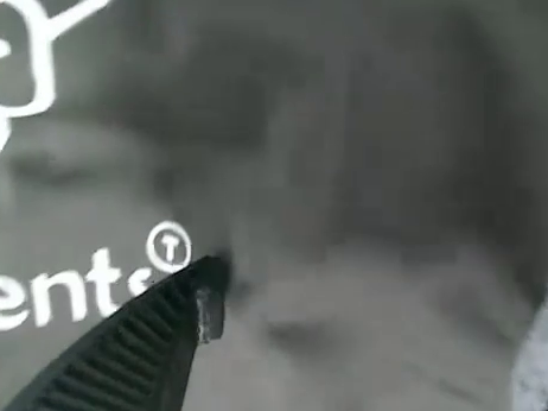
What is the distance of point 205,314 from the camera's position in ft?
0.396

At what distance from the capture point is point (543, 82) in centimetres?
10.9

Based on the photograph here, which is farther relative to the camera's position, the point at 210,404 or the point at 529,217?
the point at 210,404

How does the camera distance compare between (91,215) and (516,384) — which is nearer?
(91,215)

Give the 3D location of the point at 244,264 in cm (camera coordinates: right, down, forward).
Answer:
(-0.7, 1.4, 12.7)

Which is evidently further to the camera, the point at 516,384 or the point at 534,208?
the point at 516,384

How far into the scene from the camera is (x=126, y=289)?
0.423 feet

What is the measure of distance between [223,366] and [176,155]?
5.6cm

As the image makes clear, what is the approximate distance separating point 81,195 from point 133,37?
1.49 inches

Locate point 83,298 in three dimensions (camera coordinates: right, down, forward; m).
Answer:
(-0.046, 0.023, 0.130)

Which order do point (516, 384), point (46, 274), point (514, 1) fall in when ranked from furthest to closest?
point (516, 384) → point (46, 274) → point (514, 1)

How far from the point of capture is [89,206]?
0.398 ft

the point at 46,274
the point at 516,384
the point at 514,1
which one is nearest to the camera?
the point at 514,1

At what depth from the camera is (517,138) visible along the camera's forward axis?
114 millimetres

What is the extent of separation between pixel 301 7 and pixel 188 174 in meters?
0.043

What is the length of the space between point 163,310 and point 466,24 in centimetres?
8.3

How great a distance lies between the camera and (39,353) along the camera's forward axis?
0.135 metres

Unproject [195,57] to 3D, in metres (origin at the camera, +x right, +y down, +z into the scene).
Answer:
(-0.016, -0.030, 0.109)

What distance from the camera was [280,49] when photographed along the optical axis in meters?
0.108

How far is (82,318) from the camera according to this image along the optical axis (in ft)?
0.432

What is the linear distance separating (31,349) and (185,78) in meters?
0.080

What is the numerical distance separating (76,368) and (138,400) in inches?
0.47

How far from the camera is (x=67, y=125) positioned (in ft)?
0.373
